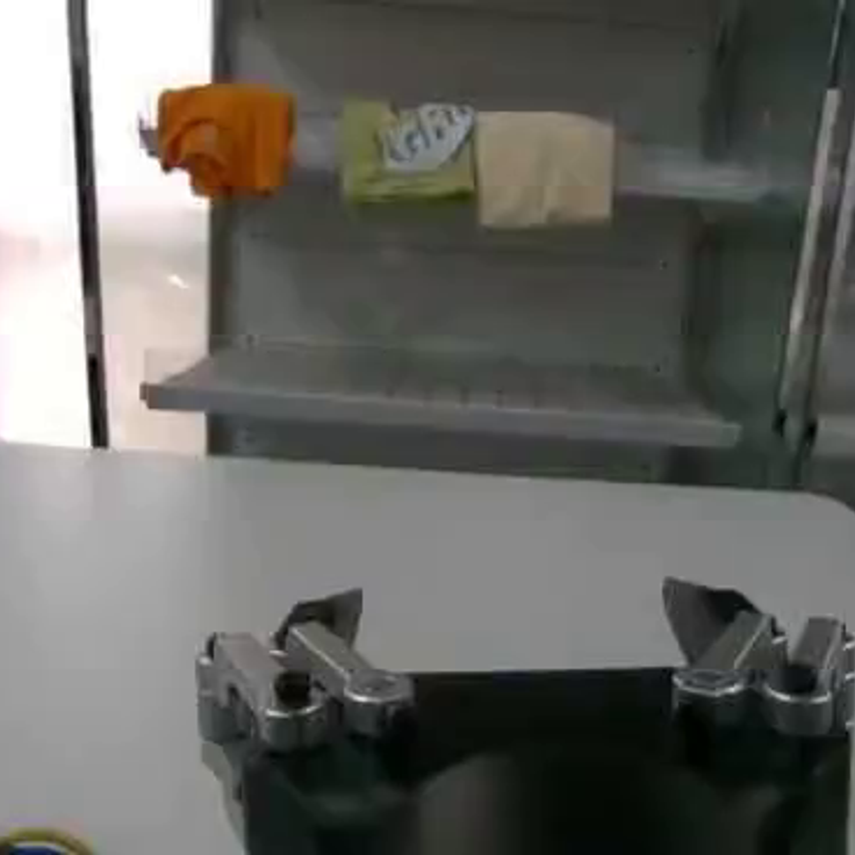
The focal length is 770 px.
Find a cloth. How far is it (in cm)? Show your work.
Pixel: (547, 152)
Endpoints: (477, 169), (614, 169)
Size in pixels = 614 − 477 = 137 px
Physical size ≈ 19.2 cm
Distance from the camera = focal length × physical size ÷ size in pixels = 770 × 19.2 ÷ 137 = 107.9 cm
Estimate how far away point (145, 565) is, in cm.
42.7
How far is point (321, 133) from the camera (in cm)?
111.2
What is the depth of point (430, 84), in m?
1.41
